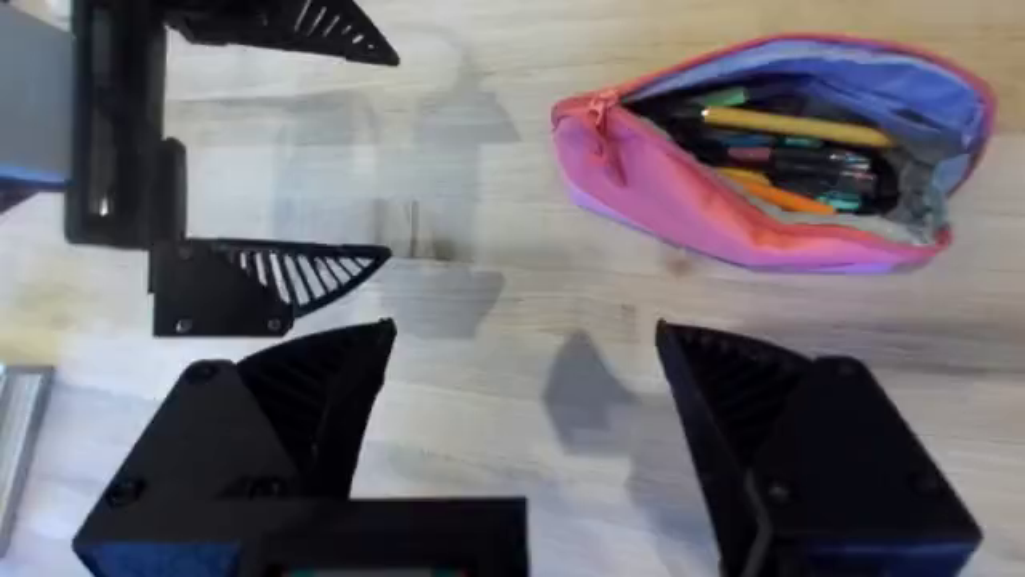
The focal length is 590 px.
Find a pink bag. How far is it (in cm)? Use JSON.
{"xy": [703, 202], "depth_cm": 30.3}
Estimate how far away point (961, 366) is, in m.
0.32
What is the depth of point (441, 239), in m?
0.44
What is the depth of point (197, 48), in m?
0.56
